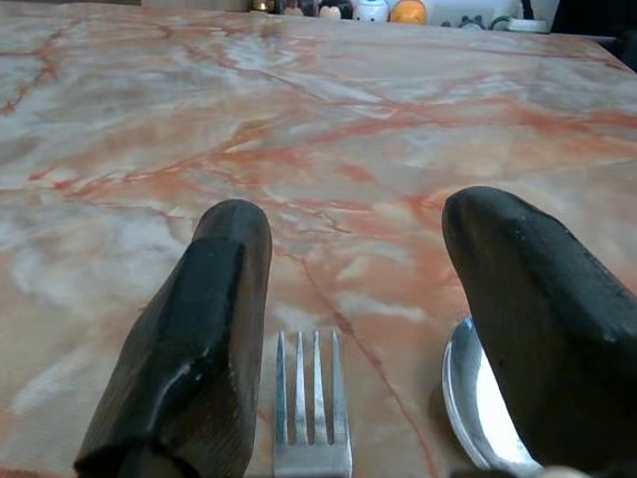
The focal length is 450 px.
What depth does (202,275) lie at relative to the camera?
6.6cm

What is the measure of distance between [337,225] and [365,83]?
250 millimetres

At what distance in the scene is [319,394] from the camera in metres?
0.150

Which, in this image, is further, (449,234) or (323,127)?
(323,127)

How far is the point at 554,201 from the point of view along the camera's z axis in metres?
0.260

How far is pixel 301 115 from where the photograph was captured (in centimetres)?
35.7

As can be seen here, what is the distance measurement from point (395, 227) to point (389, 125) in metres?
0.140

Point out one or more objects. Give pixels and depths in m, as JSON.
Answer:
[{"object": "spoon", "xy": [480, 405], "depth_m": 0.131}, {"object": "fork", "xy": [313, 460], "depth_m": 0.131}]

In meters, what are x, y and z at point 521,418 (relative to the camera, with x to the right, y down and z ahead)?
(0.034, 0.030, 0.075)

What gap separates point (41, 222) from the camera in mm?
226

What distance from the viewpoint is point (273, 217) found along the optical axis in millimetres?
237

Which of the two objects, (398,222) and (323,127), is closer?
(398,222)

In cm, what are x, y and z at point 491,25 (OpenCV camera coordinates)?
(47.9, -59.4, 122.2)

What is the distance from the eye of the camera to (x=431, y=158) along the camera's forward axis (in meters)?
0.301

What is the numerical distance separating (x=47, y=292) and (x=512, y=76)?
473mm

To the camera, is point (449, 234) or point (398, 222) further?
point (398, 222)

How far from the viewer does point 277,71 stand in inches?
17.89

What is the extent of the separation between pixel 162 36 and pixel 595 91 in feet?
1.694
